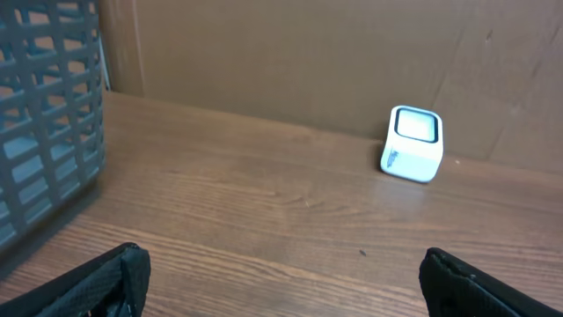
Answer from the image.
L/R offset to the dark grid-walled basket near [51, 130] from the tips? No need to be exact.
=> 0.21 metres left
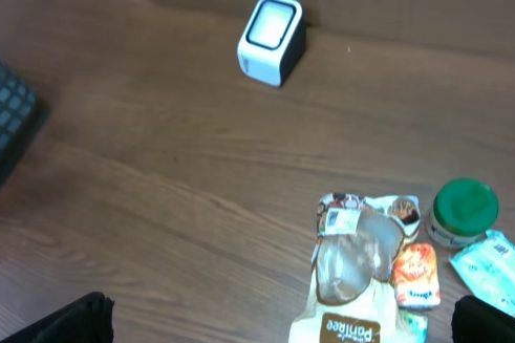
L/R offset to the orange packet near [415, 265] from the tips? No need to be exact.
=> 0.15 metres right
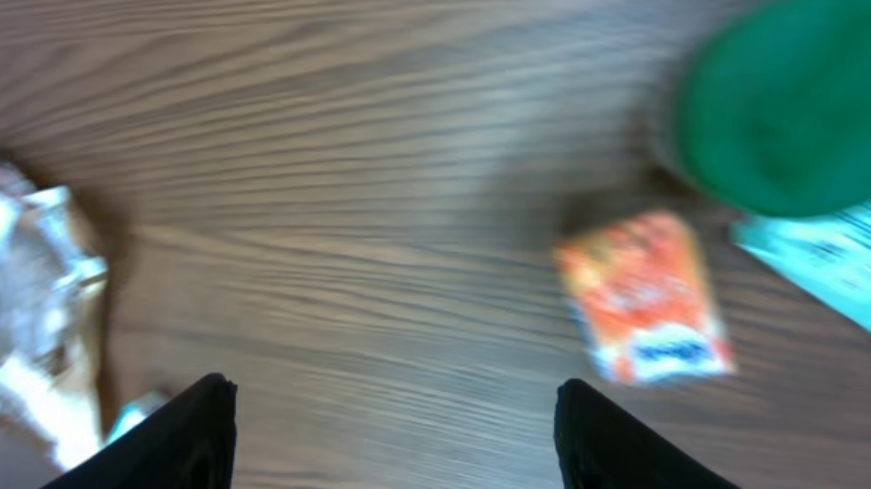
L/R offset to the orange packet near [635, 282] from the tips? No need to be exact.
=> 0.10 metres right
